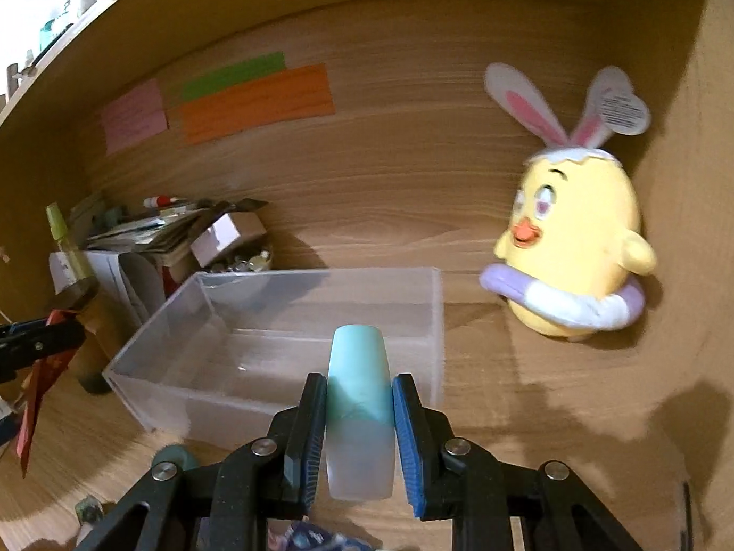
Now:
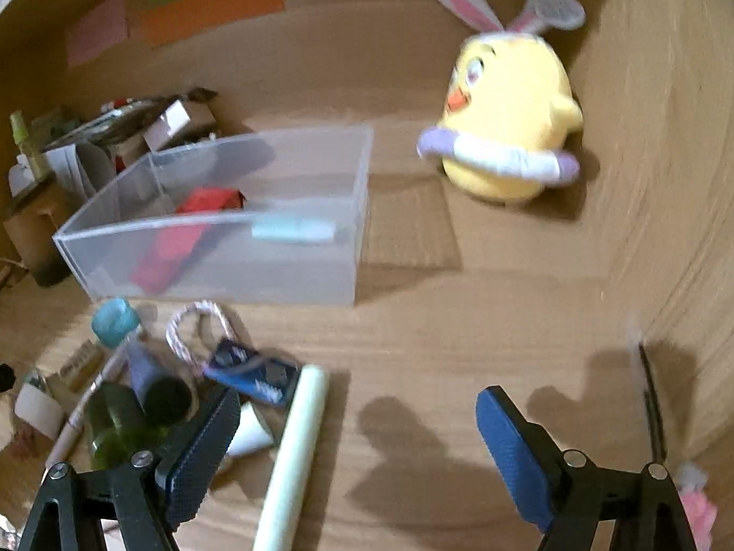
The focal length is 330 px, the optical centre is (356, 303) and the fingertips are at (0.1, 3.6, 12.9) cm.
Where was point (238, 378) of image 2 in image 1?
out of view
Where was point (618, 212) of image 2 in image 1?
[680, 344]
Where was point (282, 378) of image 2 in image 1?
out of view
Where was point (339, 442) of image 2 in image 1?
out of view
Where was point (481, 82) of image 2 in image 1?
[552, 215]
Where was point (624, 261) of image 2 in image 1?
[682, 397]
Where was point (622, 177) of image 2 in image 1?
[686, 308]
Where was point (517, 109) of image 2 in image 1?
[589, 249]
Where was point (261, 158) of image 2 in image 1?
[324, 291]
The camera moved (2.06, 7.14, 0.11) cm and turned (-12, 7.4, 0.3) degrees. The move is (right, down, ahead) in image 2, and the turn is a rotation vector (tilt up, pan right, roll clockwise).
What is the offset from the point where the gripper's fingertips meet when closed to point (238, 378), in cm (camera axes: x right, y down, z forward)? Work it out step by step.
Match in image 1: out of view, so can't triangulate
Depth by eye ≈ 16.4 cm
Right of the camera ≈ -6.3 cm
Down from the camera ≈ 4.0 cm
Offset = (right, down, depth) - fingertips = (-6.3, 4.0, 16.4) - (0.1, 3.6, 12.9) = (-6.4, 0.4, 3.5) cm
If I closed now, would that point be between the fingertips? no
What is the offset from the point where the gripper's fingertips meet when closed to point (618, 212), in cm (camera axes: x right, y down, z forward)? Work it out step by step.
Match in image 1: (680, 344)
Lens distortion: too large to triangulate
Depth by eye ≈ 20.5 cm
Right of the camera ≈ 22.2 cm
Down from the camera ≈ -7.7 cm
Offset = (right, down, depth) - fingertips = (22.2, -7.7, 20.5) - (0.1, 3.6, 12.9) = (22.1, -11.3, 7.6) cm
If I closed now, would that point be between the fingertips? no
